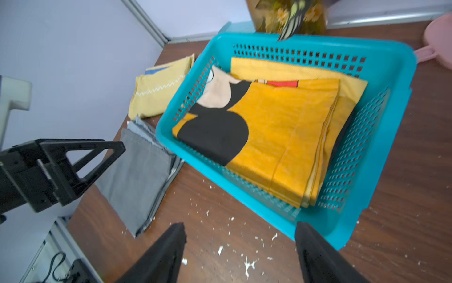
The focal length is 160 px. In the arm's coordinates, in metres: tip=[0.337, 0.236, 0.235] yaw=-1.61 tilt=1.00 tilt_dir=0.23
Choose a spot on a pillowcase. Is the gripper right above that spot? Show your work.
Pillowcase: at (281, 127)
Spot straight below the gripper: (278, 232)
Offset right in the image ≈ 0.033 m
Offset up in the image ≈ 0.151 m
Image right, in the arm's axes = (cos(yaw), sin(yaw)) = (cos(-1.61), sin(-1.61)) = (-0.039, -0.999)
Image up, in the arm's axes = (-sin(yaw), cos(yaw)) = (0.999, -0.039)
Move = offset right × image right + offset up × image up = 0.033 × (-0.039, -0.999) + 0.151 × (0.999, -0.039) = (0.150, -0.039) m
New position = tip + move = (0.337, 0.236) + (0.150, -0.039) = (0.487, 0.197) m
Distance to move = √(0.150² + (-0.039)²) = 0.155 m
Lined up (within 0.02 m)? 0.155 ≥ 0.02, so no
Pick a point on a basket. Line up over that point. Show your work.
Basket: at (342, 44)
Spot straight below the gripper: (278, 232)
Offset right in the image ≈ 0.136 m
Offset up in the image ≈ 0.225 m
Image right, in the arm's axes = (cos(yaw), sin(yaw)) = (cos(-1.61), sin(-1.61)) = (-0.039, -0.999)
Image up, in the arm's axes = (-sin(yaw), cos(yaw)) = (0.999, -0.039)
Move = offset right × image right + offset up × image up = 0.136 × (-0.039, -0.999) + 0.225 × (0.999, -0.039) = (0.219, -0.145) m
New position = tip + move = (0.337, 0.236) + (0.219, -0.145) = (0.556, 0.091) m
Distance to move = √(0.219² + (-0.145)²) = 0.263 m
Lined up before moving (within 0.02 m)? 0.263 ≥ 0.02, so no
